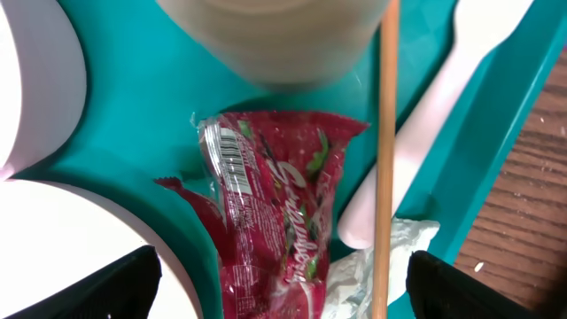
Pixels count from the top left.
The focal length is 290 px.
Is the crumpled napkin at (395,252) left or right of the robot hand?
right
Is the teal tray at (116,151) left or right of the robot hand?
left
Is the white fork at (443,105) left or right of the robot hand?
right
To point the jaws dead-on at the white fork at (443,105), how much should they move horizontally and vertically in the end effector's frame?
6.9 cm right / 3.9 cm up
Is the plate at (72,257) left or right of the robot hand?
left
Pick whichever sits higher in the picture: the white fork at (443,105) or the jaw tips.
the white fork at (443,105)
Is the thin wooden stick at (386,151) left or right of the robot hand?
right
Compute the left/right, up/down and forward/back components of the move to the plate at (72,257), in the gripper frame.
12.6 cm left / 5.4 cm down / 5.6 cm forward
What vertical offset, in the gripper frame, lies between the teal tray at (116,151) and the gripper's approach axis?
0.9 cm up
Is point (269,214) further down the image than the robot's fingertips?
no
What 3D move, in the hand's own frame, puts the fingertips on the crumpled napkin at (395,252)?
5.5 cm right / 3.1 cm down / 3.6 cm forward
